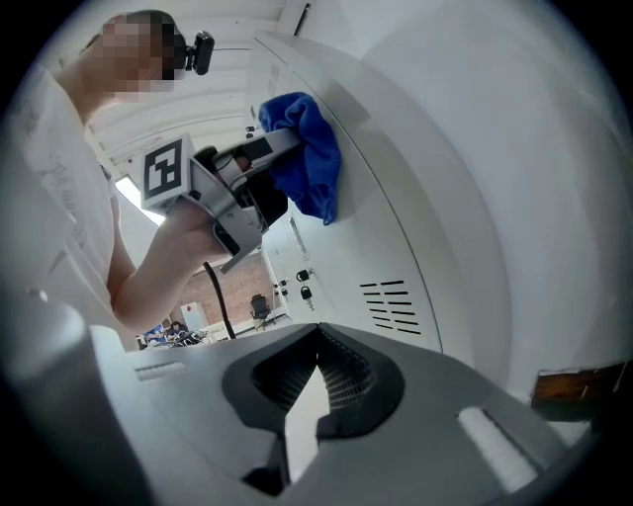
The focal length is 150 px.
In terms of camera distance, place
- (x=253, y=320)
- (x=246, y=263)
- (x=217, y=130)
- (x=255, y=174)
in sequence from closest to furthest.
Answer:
(x=255, y=174)
(x=217, y=130)
(x=253, y=320)
(x=246, y=263)

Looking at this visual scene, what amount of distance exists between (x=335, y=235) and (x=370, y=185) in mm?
84

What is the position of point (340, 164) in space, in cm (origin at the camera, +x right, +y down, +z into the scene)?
(2.4, -9.0, 14.1)

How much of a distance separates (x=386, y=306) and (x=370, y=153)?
0.149 m

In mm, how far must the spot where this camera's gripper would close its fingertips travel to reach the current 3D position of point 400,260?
89

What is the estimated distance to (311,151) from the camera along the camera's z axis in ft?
0.460

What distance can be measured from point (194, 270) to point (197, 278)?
499.6cm

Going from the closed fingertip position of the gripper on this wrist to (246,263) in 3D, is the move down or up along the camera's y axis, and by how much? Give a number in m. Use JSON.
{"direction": "down", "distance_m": 0.356}

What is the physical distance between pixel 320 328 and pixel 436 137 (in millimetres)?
143

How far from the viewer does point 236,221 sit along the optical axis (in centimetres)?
14.4

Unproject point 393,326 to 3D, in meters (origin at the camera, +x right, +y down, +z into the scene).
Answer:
(0.083, 0.083, 0.144)

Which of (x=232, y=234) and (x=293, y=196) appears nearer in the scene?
(x=232, y=234)

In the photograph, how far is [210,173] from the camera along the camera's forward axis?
11.1 centimetres

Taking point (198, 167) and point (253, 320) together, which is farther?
point (253, 320)

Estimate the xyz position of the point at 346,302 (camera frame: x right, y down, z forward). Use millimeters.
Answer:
(44, 79, 220)

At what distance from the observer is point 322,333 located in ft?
0.298

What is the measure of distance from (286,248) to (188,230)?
11.88 inches

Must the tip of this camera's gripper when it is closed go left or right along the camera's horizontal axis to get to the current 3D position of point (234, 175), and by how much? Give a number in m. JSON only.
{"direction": "left", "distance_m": 0.076}

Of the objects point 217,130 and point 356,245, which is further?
point 217,130

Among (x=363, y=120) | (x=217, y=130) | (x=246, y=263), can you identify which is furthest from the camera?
(x=246, y=263)

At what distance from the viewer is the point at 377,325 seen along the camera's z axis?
16.8 centimetres

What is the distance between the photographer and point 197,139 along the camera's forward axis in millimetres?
1120

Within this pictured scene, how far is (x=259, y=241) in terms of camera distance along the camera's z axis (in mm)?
160

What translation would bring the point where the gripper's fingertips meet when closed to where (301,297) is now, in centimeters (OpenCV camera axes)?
(-4.5, 9.3, 34.7)

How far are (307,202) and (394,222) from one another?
0.110 metres

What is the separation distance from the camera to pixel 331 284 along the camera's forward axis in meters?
0.243

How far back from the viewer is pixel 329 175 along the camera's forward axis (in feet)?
0.481
